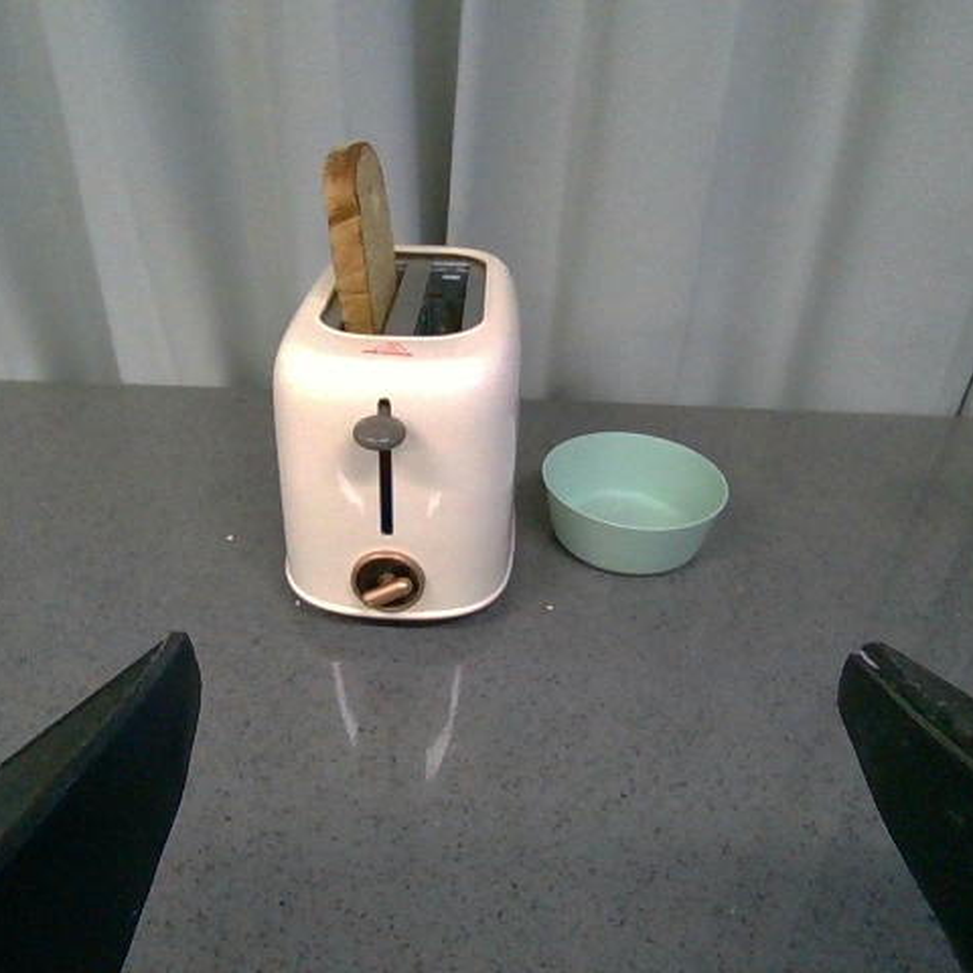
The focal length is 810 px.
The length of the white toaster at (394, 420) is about 189 mm.
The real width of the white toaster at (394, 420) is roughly 122 mm.
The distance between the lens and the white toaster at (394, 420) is 375 mm.
